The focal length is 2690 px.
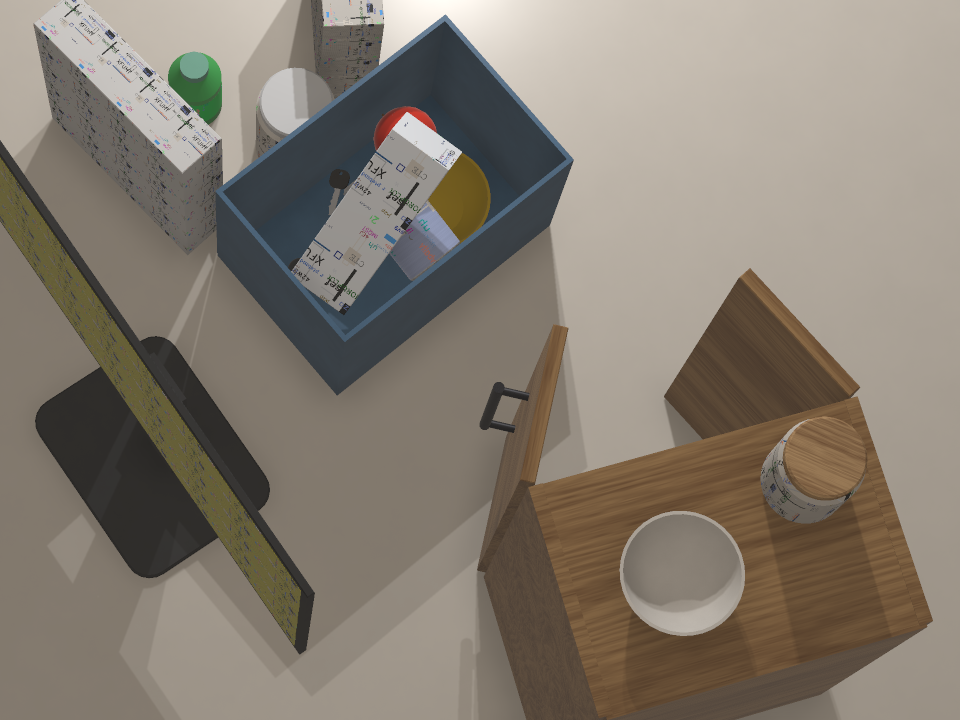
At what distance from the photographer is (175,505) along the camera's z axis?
279.0 centimetres

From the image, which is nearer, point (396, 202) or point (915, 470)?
point (396, 202)

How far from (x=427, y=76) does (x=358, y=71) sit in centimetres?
7.5

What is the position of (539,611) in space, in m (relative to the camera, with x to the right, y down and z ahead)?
(0.055, 0.233, 2.494)

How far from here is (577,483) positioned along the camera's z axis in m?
2.373

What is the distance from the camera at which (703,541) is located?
235.8 cm

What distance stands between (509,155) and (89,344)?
19.66 inches

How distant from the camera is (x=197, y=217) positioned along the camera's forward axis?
9.111 feet

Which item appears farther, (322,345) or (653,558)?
(322,345)

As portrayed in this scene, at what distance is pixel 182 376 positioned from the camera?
2.825m

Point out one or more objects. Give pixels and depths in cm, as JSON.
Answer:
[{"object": "monitor", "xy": [168, 437], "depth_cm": 253.1}, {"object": "jar", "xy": [814, 469], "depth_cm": 228.6}]

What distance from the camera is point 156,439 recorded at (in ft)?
8.641

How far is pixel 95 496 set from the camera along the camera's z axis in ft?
9.137

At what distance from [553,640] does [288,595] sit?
0.807ft

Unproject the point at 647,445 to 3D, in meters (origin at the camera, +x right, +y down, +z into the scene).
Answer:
(0.178, 0.091, 2.859)

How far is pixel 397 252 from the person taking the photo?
2794 mm

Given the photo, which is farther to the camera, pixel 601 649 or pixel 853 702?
pixel 853 702

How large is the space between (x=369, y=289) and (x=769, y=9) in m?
0.557
